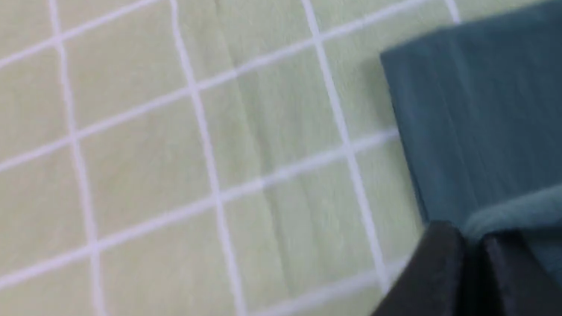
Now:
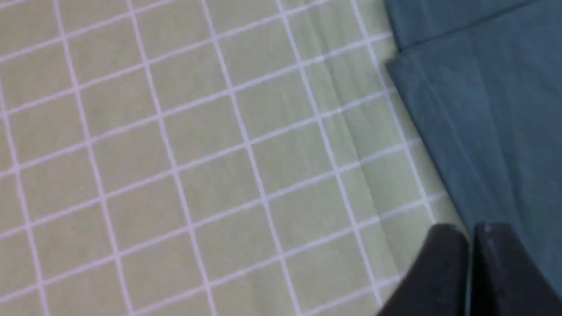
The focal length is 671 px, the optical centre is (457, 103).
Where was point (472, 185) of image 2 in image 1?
out of view
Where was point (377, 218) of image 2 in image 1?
out of view
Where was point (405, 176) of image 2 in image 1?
out of view
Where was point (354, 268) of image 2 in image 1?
out of view
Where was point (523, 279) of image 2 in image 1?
on the gripper
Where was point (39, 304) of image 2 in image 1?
out of view
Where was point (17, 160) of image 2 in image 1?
out of view
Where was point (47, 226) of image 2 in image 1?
out of view
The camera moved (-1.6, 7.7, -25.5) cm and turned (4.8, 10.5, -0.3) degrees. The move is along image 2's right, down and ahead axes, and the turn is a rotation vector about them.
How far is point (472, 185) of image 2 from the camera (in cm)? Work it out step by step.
Match in image 1: out of view, so can't triangulate
Estimated depth: about 43.5 cm
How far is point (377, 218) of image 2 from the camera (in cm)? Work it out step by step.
Match in image 1: out of view, so can't triangulate
Estimated depth: about 43.5 cm
